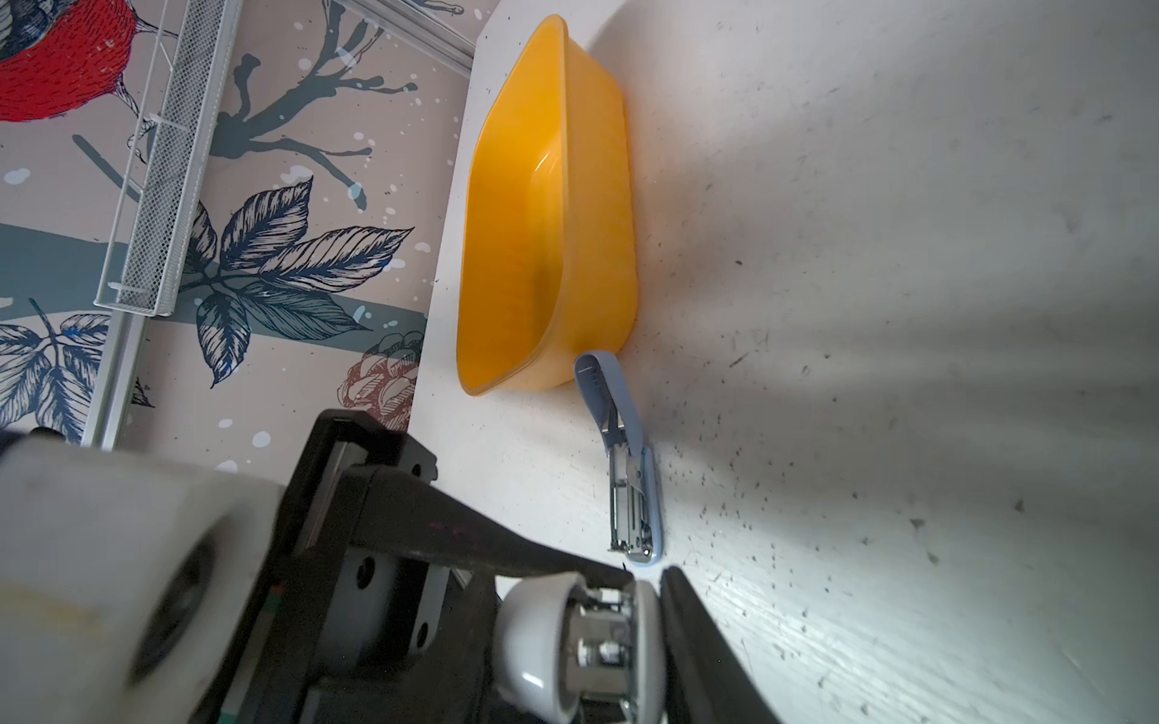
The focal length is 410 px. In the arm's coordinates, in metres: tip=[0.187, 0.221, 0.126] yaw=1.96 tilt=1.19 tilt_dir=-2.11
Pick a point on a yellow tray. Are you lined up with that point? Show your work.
Yellow tray: at (557, 323)
Where the gripper would land if it went straight down: (573, 588)
Offset right in the image ≈ -0.077 m
Offset up in the image ≈ 0.105 m
Image right, in the arm's axes = (cos(yaw), sin(yaw)) = (cos(1.96), sin(1.96)) = (-0.379, 0.925)
Image up, in the arm's axes = (-sin(yaw), cos(yaw)) = (-0.925, -0.379)
Move = offset right × image right + offset up × image up = -0.077 × (-0.379, 0.925) + 0.105 × (-0.925, -0.379) = (-0.068, -0.111) m
Goal = tip + move = (0.187, 0.221) + (-0.068, -0.111) = (0.119, 0.110) m
Length of the move = √((-0.068)² + (-0.111)²) = 0.130 m
Lined up (within 0.02 m)? 0.130 ≥ 0.02, so no
